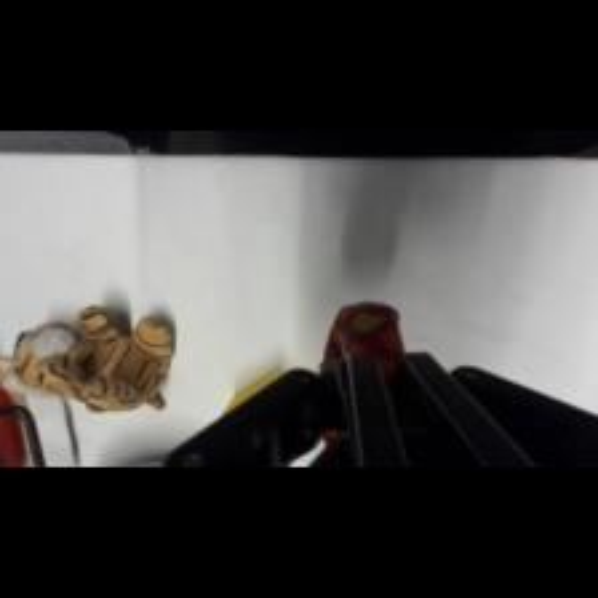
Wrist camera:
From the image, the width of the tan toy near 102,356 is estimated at 8.2 centimetres.
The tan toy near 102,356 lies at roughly 27.7 centimetres from the camera.
